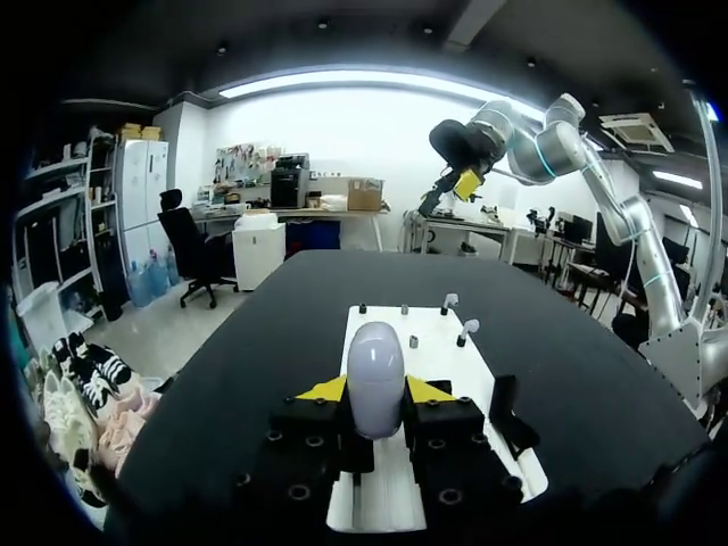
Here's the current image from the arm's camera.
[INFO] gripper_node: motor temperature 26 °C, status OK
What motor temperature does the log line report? The log line reports a motor temperature of 26 °C.
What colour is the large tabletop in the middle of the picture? Dark grey or black
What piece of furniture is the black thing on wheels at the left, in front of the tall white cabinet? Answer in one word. Chair
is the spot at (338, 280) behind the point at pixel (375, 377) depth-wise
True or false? True
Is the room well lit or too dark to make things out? The room is well lit by bright ceiling lights, though the corners of the picture are black.
